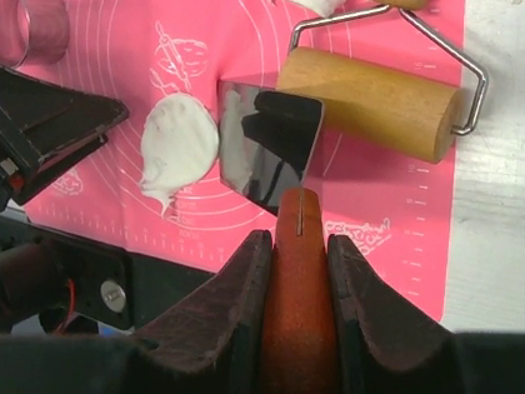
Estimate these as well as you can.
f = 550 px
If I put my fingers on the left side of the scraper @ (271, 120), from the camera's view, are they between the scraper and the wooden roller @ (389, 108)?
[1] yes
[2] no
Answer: 2
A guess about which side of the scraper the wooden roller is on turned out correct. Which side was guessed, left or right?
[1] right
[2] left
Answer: 1
